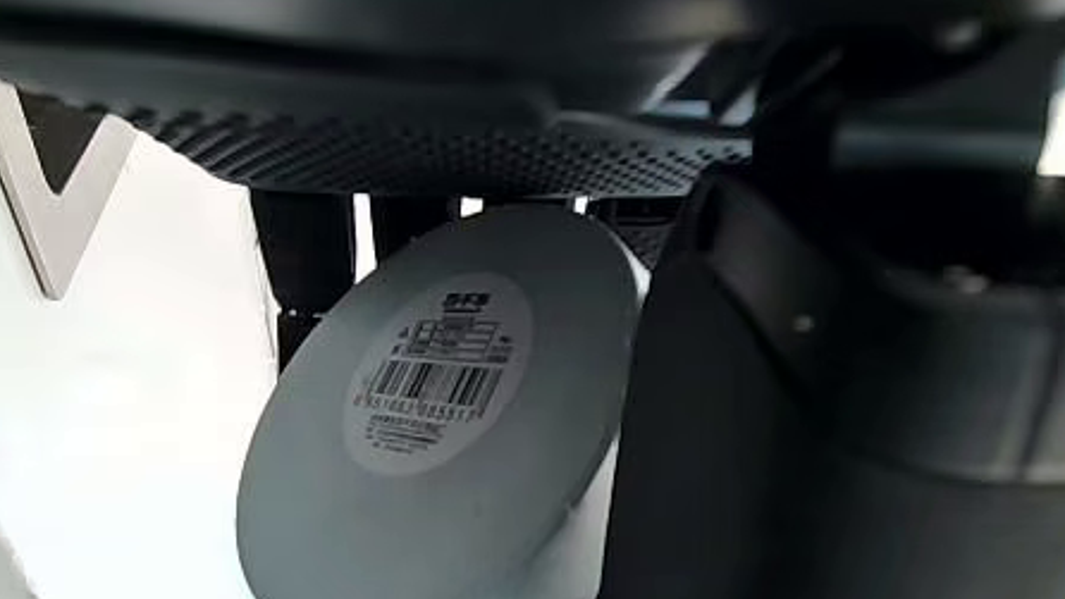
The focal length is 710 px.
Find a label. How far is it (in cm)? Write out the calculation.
Location: (442, 371)
Opposite edges: (365, 465), (514, 284)
Apparent size = √((514 − 365)² + (465 − 284)²) = 234 px
Real size ≈ 3.4 cm
Distance = focal length × real size / apparent size = 710 × 3.4 / 234 = 10.3 cm
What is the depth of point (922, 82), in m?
0.045
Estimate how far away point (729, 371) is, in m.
0.051
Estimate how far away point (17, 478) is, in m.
0.200
